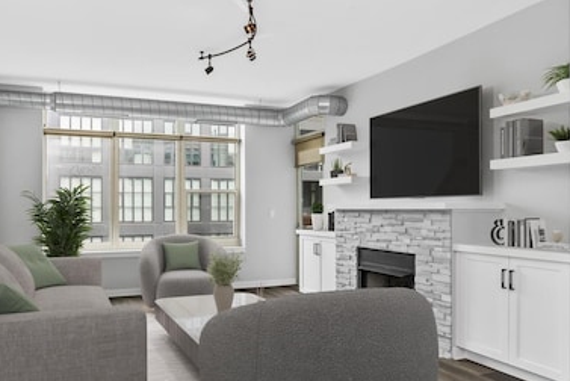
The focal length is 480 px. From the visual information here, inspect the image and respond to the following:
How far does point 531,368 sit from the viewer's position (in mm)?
3334

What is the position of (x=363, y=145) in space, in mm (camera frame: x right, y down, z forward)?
(897, -514, 5740)

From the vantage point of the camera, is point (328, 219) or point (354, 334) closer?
point (354, 334)

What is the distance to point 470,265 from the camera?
3812 mm

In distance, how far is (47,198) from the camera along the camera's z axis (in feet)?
19.6

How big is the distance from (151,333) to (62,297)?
0.99 metres

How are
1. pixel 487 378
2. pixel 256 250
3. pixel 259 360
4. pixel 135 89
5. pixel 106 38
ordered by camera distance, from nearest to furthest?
pixel 259 360
pixel 487 378
pixel 106 38
pixel 135 89
pixel 256 250

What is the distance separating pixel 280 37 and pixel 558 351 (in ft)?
10.3

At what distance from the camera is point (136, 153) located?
667cm

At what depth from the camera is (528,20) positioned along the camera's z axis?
397cm

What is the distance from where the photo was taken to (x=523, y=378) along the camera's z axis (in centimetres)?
344

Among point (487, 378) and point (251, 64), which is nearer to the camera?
point (487, 378)

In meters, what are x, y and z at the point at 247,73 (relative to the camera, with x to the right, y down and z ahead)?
(-0.44, -1.29, 5.32)

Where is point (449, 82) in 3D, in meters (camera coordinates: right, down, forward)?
(1.51, -1.00, 4.66)

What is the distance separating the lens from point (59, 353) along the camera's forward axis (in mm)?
1934

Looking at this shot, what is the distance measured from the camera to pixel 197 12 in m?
3.67

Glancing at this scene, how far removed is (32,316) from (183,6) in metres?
2.52

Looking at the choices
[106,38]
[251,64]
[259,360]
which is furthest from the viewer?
[251,64]

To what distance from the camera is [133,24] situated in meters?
3.86

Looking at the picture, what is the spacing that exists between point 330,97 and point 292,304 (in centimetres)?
452

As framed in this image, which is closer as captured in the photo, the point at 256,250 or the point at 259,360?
the point at 259,360

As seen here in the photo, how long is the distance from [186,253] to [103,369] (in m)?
3.44

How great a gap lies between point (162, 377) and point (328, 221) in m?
3.36
